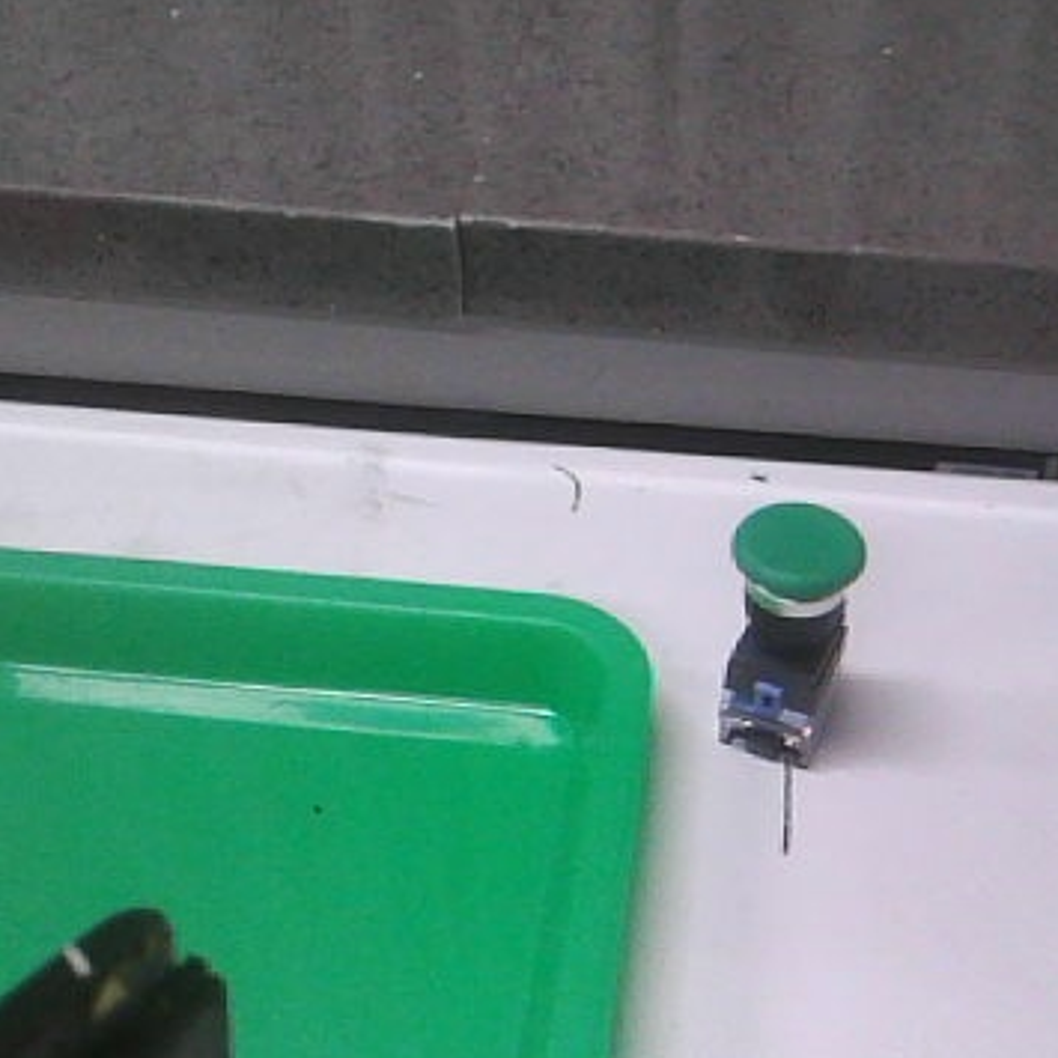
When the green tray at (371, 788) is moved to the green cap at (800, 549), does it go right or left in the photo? Right.
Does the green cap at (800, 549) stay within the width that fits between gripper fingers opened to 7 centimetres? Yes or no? Yes.
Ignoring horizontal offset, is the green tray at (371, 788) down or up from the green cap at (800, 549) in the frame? Down.
